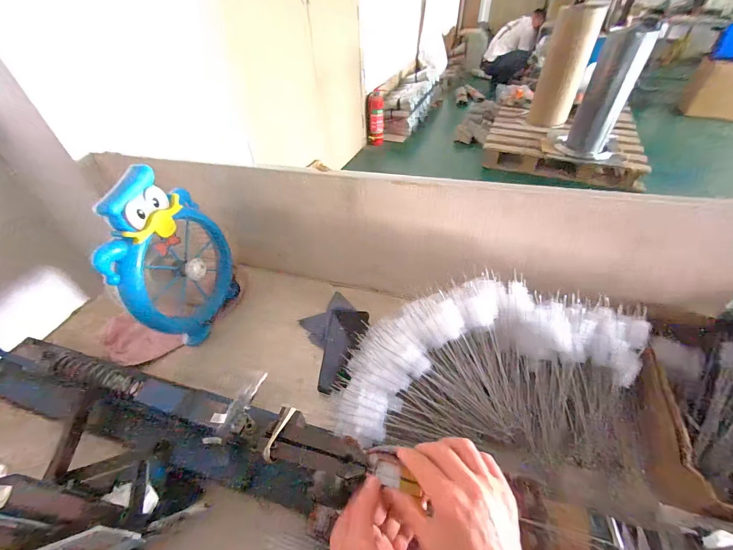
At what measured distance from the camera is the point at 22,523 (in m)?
0.28

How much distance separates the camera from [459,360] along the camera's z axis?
46.2 centimetres

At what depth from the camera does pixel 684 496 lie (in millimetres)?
377

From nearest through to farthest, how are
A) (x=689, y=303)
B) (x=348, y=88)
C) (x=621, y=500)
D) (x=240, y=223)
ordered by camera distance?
1. (x=621, y=500)
2. (x=689, y=303)
3. (x=240, y=223)
4. (x=348, y=88)

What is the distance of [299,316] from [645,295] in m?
0.62

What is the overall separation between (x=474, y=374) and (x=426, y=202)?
0.29 metres

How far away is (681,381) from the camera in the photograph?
47.6cm

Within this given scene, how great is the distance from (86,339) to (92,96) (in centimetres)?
60.7

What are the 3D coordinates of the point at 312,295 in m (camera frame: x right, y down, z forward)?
(-0.119, 0.044, 0.689)

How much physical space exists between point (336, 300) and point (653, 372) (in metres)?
0.53

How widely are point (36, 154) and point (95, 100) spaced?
20.1 centimetres

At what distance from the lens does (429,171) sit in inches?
107.01

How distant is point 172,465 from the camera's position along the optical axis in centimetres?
41.6

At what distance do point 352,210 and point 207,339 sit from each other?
1.284 feet

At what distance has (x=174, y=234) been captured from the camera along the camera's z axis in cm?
55.6

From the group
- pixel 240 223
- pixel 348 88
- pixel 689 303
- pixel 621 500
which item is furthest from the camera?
pixel 348 88

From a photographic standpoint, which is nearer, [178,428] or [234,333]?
[178,428]

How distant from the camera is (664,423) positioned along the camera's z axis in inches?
16.28

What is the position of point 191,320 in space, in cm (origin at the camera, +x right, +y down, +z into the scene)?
(-34.4, 9.0, 62.0)

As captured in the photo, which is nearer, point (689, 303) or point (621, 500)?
point (621, 500)

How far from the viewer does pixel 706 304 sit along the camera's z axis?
0.49m

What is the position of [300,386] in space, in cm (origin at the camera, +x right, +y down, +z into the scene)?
(-11.4, 19.5, 54.9)

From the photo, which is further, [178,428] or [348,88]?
[348,88]
